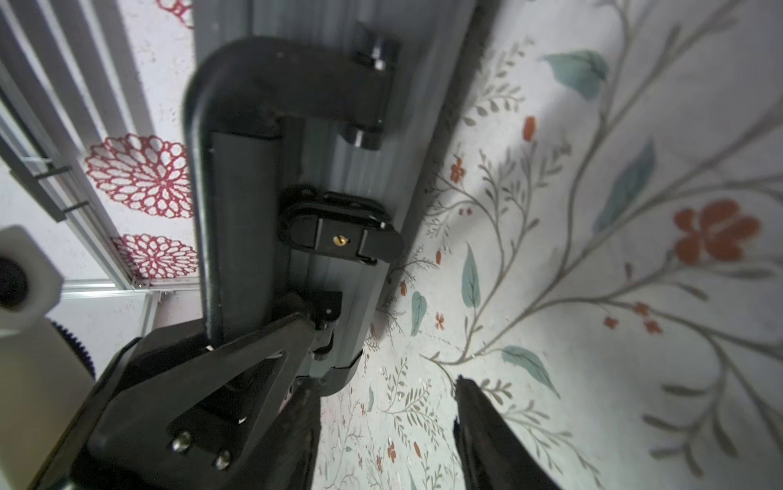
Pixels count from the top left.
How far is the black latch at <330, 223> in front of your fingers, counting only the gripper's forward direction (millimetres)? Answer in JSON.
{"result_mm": 53}
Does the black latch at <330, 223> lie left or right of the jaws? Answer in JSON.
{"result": "left"}
